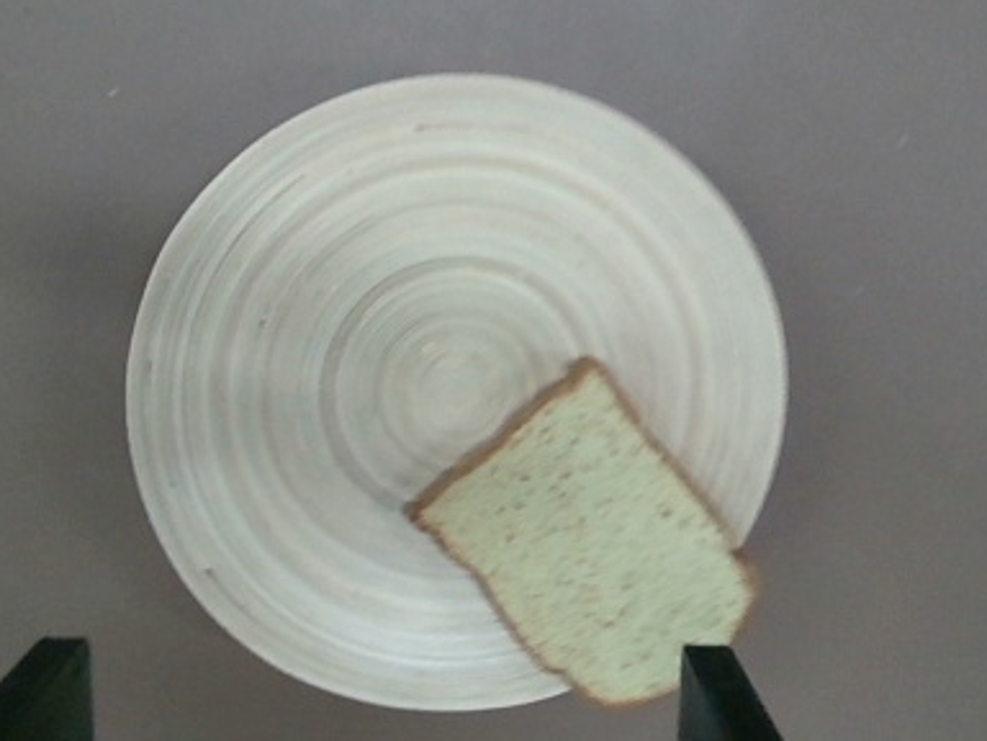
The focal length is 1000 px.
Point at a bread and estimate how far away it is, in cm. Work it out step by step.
Pixel: (595, 546)
Opposite edges: (509, 623), (682, 477)
Size in the image = sqrt((682 - 509)^2 + (623 - 477)^2) = 226 px
Real size: about 10.6 cm
Distance from the camera = focal length * real size / size in the image = 1000 * 10.6 / 226 = 46.9 cm
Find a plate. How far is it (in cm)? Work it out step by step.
Pixel: (407, 261)
Opposite edges: (195, 596), (698, 171)
Size in the image = sqrt((698 - 195)^2 + (596 - 171)^2) = 659 px
Real size: about 30.2 cm
Distance from the camera = focal length * real size / size in the image = 1000 * 30.2 / 659 = 45.8 cm
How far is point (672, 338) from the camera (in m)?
0.467
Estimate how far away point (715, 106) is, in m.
0.469
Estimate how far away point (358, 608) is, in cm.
48.2
